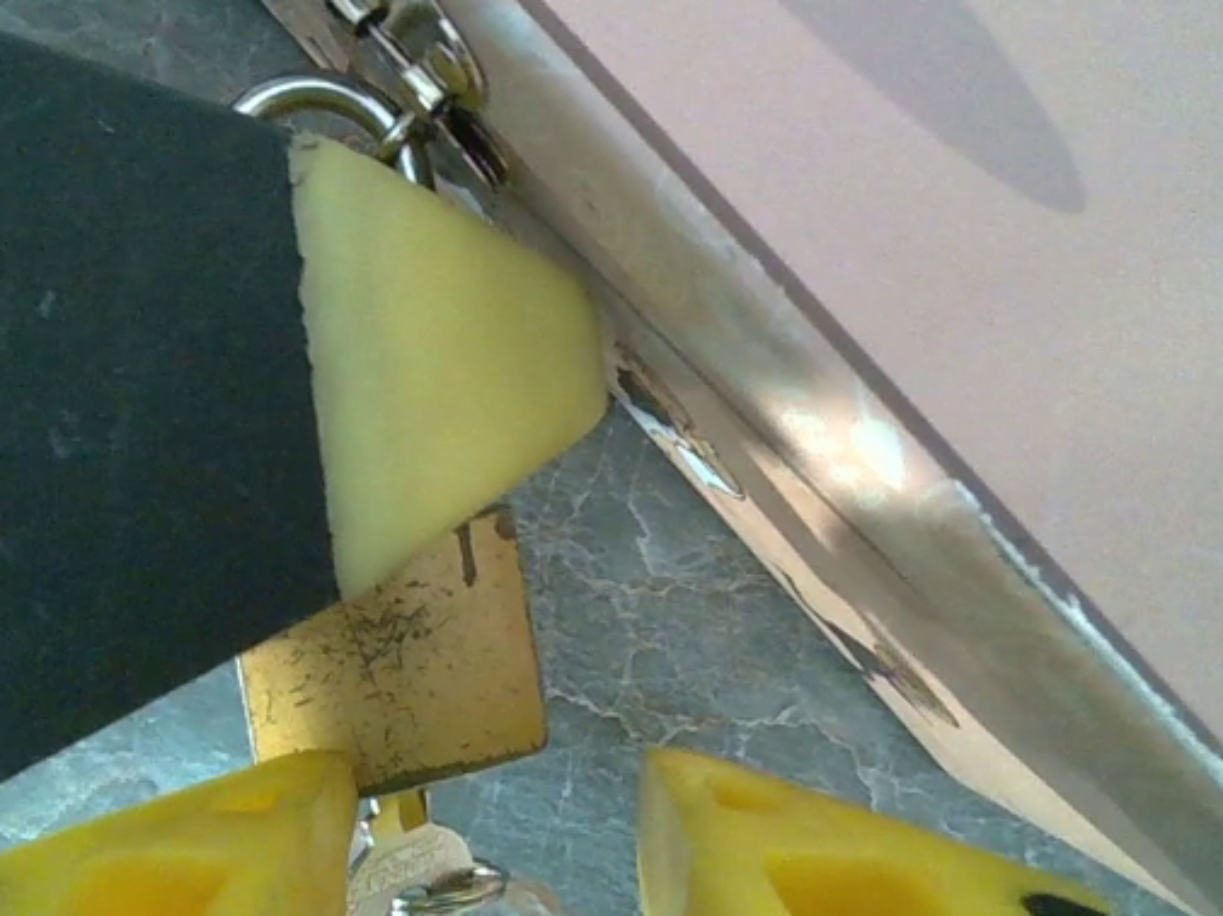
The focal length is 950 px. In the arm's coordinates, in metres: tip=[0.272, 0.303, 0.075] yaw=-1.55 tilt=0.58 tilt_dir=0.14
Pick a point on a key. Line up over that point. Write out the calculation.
Key: at (405, 895)
Where the gripper would land: (495, 793)
Offset right in the picture ~ -0.010 m
Offset up in the picture ~ -0.012 m
Picture right, in the arm's axes = (cos(yaw), sin(yaw)) = (cos(-1.55), sin(-1.55)) = (0.021, -1.000)
Picture up, in the arm's axes = (-sin(yaw), cos(yaw)) = (1.000, 0.021)
Move = offset right * picture right + offset up * picture up = -0.010 * (0.021, -1.000) + (-0.012) * (1.000, 0.021) = (-0.012, 0.010) m
Goal = tip + move = (0.272, 0.303) + (-0.012, 0.010) = (0.260, 0.313) m
Length of the move = sqrt((-0.012)**2 + 0.010**2) = 0.016 m
Lined up before moving (within 0.02 m)? 0.016 < 0.02, so yes
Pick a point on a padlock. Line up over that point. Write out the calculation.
Padlock: at (398, 677)
Where the gripper would land: (495, 793)
Offset right in the picture ~ -0.010 m
Offset up in the picture ~ 0.012 m
Picture right, in the arm's axes = (cos(yaw), sin(yaw)) = (cos(-1.55), sin(-1.55)) = (0.021, -1.000)
Picture up, in the arm's axes = (-sin(yaw), cos(yaw)) = (1.000, 0.021)
Move = offset right * picture right + offset up * picture up = -0.010 * (0.021, -1.000) + 0.012 * (1.000, 0.021) = (0.012, 0.010) m
Goal = tip + move = (0.272, 0.303) + (0.012, 0.010) = (0.284, 0.313) m
Length of the move = sqrt(0.012**2 + 0.010**2) = 0.016 m
Lined up before moving (within 0.02 m)? 0.016 < 0.02, so yes
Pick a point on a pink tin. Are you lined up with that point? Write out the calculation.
Pink tin: at (846, 132)
Where the gripper would land: (495, 793)
Offset right in the picture ~ 0.028 m
Offset up in the picture ~ 0.055 m
Picture right, in the arm's axes = (cos(yaw), sin(yaw)) = (cos(-1.55), sin(-1.55)) = (0.021, -1.000)
Picture up, in the arm's axes = (-sin(yaw), cos(yaw)) = (1.000, 0.021)
Move = offset right * picture right + offset up * picture up = 0.028 * (0.021, -1.000) + 0.055 * (1.000, 0.021) = (0.056, -0.027) m
Goal = tip + move = (0.272, 0.303) + (0.056, -0.027) = (0.328, 0.276) m
Length of the move = sqrt(0.056**2 + (-0.027)**2) = 0.062 m
Lined up (within 0.02 m)? 0.062 >= 0.02, so no
